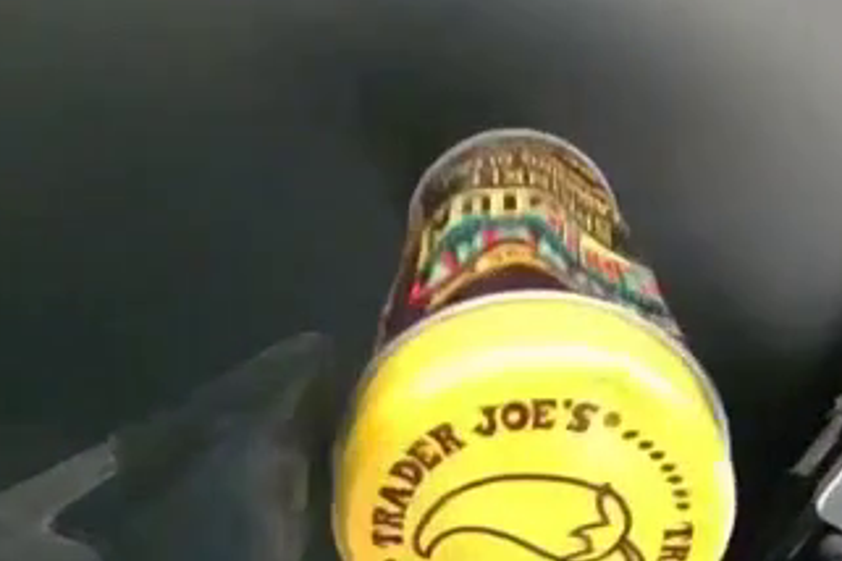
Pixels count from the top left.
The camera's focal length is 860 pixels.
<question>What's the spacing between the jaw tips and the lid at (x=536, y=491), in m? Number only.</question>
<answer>0.019</answer>
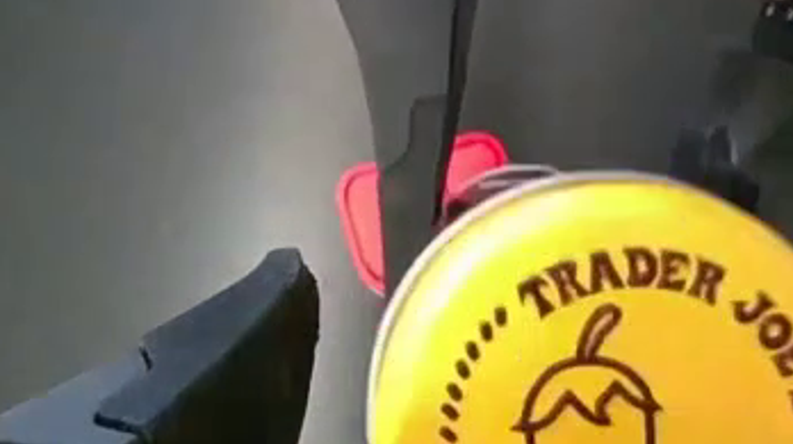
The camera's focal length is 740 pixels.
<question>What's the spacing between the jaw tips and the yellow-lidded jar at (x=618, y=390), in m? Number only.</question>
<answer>0.041</answer>
